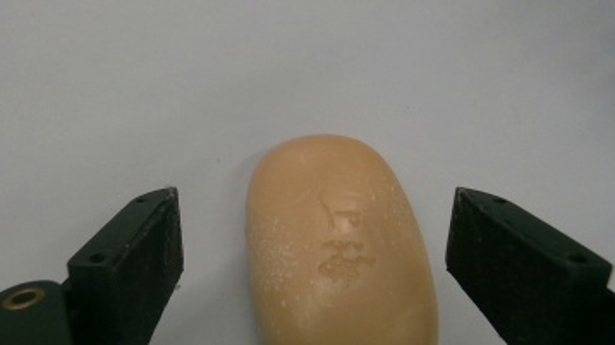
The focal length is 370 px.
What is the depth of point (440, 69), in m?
0.187
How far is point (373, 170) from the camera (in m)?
0.130
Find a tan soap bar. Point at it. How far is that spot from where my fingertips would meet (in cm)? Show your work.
Where the fingertips would meet: pixel (306, 213), depth ≈ 11.4 cm
Tan soap bar: pixel (342, 273), depth ≈ 10.8 cm
Forward = object depth - fingertip depth = 10.8 - 11.4 = -0.6 cm
Right of the fingertips ≈ 1.0 cm
Down from the fingertips ≈ 1.7 cm
Distance = √(forward² + right² + down²) = √((-0.6)² + 1.0² + 1.7²) = 2.1 cm
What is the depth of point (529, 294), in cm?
7.1
